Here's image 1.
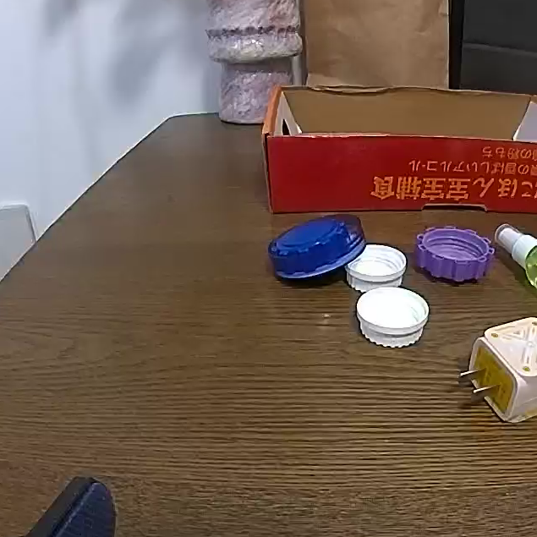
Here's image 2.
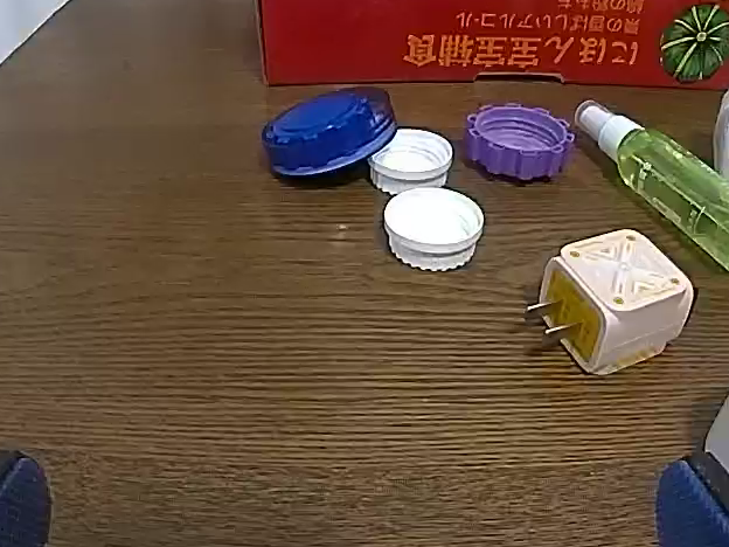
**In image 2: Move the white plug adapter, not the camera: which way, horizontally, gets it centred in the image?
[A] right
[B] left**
B

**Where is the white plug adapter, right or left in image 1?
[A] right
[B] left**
A

